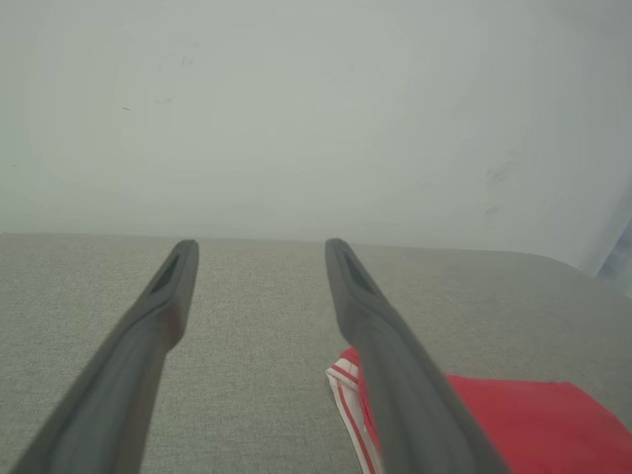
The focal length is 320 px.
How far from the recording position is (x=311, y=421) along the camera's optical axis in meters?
0.24

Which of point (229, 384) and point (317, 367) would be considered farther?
point (317, 367)

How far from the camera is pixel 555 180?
0.86 meters

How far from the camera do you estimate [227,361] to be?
0.27m

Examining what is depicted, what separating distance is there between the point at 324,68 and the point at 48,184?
56.6cm

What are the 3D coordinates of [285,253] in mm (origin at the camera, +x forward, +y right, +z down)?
(474, -45, 23)

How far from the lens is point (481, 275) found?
1.693 feet

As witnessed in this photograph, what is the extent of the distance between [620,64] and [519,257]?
0.55m

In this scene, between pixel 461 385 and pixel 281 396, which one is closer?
pixel 281 396

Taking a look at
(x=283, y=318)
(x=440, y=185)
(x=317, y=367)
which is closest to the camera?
(x=317, y=367)

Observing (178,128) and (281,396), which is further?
(178,128)

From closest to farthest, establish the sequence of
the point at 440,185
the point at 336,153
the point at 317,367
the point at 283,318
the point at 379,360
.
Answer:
the point at 379,360, the point at 317,367, the point at 283,318, the point at 336,153, the point at 440,185

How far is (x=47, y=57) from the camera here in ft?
1.50

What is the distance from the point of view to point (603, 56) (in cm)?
73.5

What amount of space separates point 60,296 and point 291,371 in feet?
0.80

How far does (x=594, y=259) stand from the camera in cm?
104.0

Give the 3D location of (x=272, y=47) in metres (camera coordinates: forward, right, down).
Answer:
(0.549, -0.075, -0.335)

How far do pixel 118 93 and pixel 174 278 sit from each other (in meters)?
0.59

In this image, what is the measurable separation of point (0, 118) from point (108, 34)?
24.5cm

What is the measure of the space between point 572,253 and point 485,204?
1.269 ft

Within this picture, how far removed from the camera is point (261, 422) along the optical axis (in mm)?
232

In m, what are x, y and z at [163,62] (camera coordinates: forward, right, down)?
(0.511, -0.259, -0.300)

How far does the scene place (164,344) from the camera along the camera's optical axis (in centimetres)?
7.6
